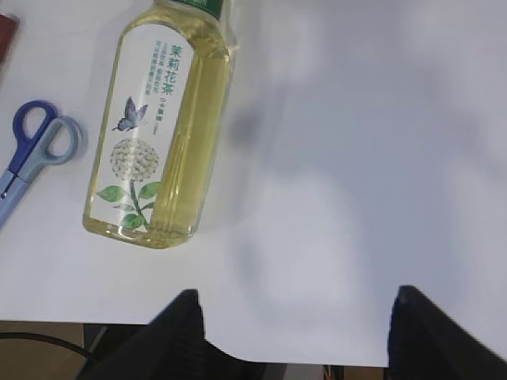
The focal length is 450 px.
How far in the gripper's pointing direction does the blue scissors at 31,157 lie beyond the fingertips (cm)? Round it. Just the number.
22
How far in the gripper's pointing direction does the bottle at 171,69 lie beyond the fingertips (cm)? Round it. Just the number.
17
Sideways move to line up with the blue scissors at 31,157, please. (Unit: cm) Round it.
18 to the left
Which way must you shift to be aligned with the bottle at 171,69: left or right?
left
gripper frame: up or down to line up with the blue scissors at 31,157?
down
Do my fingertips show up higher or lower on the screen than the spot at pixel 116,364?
higher
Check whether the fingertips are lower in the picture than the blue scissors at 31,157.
yes
